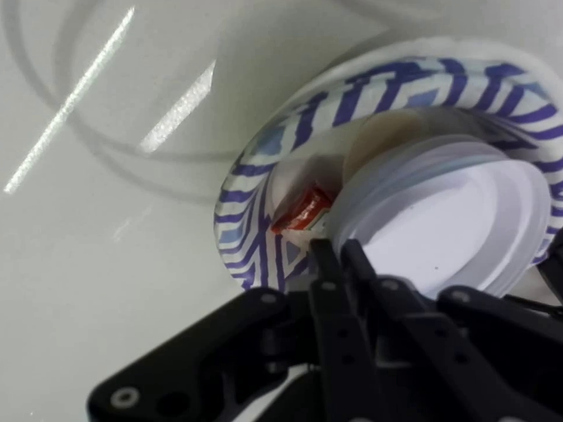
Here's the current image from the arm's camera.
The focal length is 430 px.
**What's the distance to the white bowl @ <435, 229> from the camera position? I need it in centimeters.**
About 17.8cm

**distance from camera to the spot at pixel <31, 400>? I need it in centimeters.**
About 38.6cm

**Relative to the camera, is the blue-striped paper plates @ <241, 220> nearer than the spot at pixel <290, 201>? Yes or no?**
Yes

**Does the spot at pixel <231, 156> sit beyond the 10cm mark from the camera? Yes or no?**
Yes

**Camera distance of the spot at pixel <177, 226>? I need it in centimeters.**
About 25.6cm

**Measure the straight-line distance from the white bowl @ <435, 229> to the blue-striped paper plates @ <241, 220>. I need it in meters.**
About 0.079m

